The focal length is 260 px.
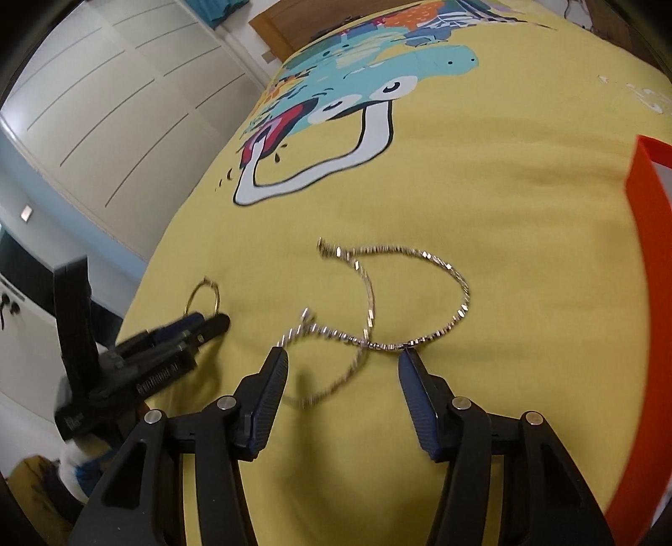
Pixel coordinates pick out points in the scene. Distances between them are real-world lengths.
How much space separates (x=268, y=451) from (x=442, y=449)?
0.348 feet

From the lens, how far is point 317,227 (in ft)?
0.603

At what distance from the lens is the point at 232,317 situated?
0.196 meters

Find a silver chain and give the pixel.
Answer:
(420,255)

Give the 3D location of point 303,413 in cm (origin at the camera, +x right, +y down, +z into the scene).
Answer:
(-2.0, 6.6, 12.3)

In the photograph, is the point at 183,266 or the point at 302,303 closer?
the point at 302,303

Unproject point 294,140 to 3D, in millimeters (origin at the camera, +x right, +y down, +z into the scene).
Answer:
(-64, -197, 304)

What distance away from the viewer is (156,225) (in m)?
0.835

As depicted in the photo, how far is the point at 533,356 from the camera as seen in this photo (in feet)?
0.261

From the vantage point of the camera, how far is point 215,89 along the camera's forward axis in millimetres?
1017

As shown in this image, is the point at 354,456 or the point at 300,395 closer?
the point at 354,456

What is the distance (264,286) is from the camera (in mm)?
187

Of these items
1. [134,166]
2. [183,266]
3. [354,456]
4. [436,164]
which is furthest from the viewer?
[134,166]

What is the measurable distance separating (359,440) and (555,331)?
3.83 inches

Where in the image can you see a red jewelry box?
[653,234]

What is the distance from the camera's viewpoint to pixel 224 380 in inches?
6.66

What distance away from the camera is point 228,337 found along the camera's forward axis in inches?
7.39

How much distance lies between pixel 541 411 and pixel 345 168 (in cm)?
21.3

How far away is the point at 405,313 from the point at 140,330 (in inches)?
18.38
